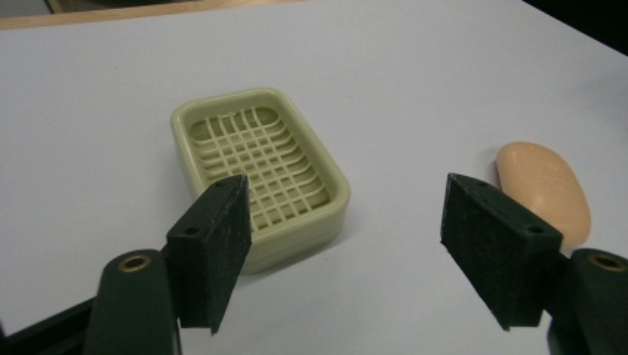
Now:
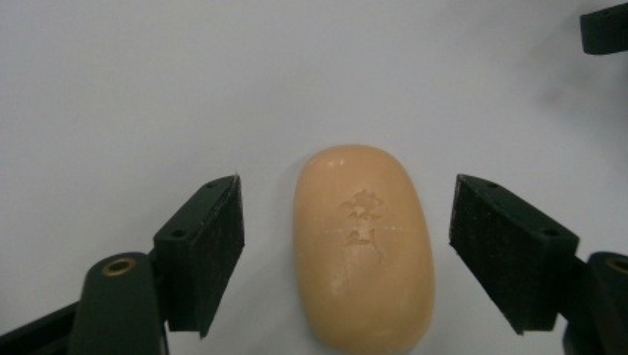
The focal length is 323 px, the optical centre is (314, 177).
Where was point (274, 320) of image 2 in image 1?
hidden
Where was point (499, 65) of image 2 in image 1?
[613, 131]
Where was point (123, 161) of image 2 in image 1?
[382, 124]
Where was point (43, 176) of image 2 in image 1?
[339, 120]
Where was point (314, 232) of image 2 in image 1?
[519, 176]
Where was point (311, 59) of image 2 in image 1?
[486, 99]
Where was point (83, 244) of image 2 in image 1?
[369, 158]
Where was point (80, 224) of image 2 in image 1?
[365, 148]
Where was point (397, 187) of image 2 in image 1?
[564, 167]
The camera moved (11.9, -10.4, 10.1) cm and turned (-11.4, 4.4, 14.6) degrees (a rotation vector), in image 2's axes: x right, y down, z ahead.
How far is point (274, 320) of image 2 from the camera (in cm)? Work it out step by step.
Same point in image 1: hidden, so can't triangulate
Depth ≈ 13.4 cm
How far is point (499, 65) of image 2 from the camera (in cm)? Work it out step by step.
Same point in image 1: (613, 131)
Lens distortion: small
With the camera's turn undone = (613, 131) rotated by (11.4, -4.4, -14.6) degrees = (560, -5)
Parallax in y = -5 − 65 = -70 px
Pixels from centre = -5 − 177 = -182 px
Depth = (focal length × move down − pixels from centre × move ahead) / parallax = (323 × (-10.4) − (-182) × 10.1) / (-70) = (-3359.2 − (-1838.2)) / (-70) = -1521 / (-70) = 21.7 cm
